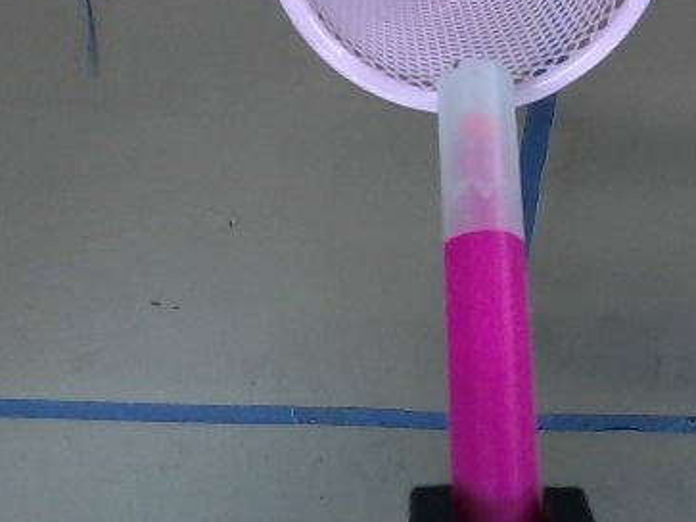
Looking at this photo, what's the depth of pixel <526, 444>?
15.2 cm

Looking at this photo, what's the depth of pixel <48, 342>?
36.9 cm

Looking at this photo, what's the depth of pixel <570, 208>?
33.4 cm

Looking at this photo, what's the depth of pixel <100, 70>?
30.8 cm

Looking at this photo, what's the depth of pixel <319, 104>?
31.3 cm

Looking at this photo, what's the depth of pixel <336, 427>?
39.3 cm

